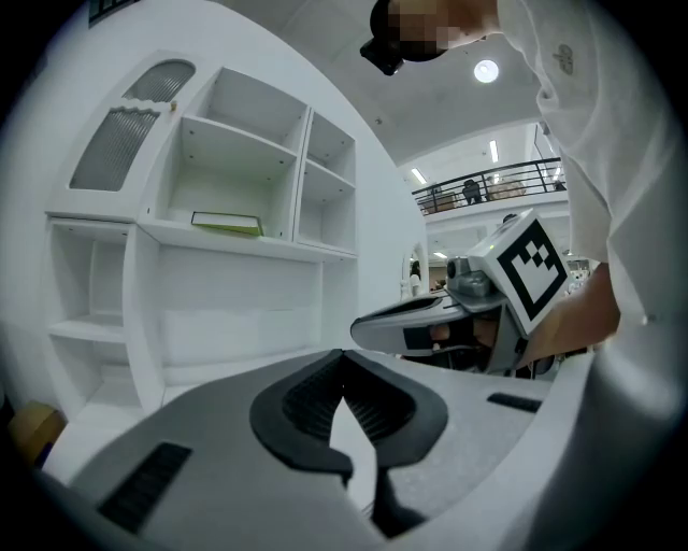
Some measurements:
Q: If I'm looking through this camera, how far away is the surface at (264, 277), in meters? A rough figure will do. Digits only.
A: 0.63
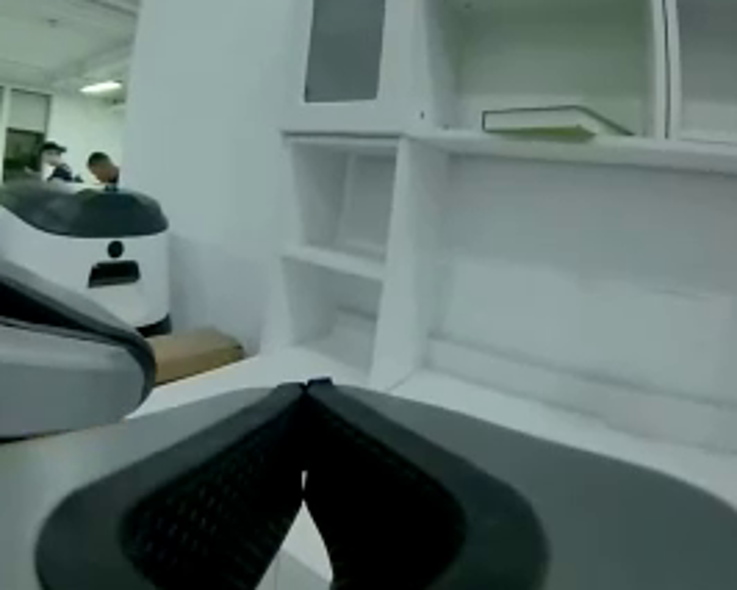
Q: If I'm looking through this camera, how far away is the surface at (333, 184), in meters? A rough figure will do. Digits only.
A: 0.99
